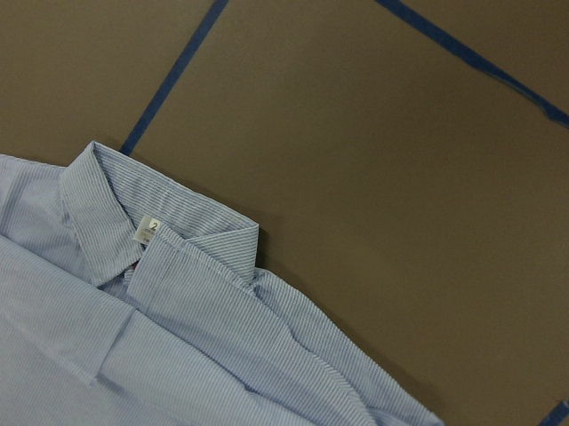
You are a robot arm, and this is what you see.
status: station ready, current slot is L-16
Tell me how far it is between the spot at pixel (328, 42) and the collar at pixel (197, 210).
17.0cm
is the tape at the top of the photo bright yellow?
no, the tape there is dark blue.
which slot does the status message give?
the current slot is L-16.
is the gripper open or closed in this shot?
you can't tell, since no gripper is visible in the photo.
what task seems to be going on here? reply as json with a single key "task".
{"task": "folding or laying out a shirt"}
